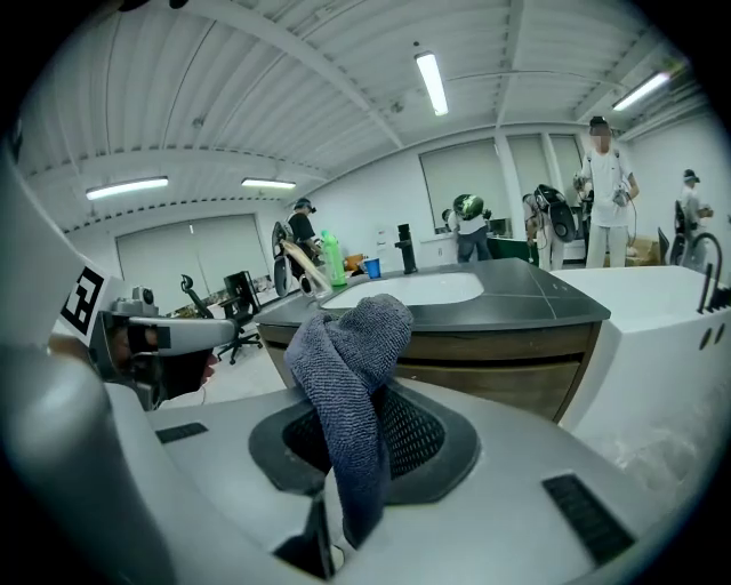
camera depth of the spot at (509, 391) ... 0.22 m
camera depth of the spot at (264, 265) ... 4.38 m
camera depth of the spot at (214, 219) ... 3.09 m
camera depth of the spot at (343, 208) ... 3.88 m
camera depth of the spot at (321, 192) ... 3.96 m
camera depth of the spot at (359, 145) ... 2.77 m
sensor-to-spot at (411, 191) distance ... 3.19 m
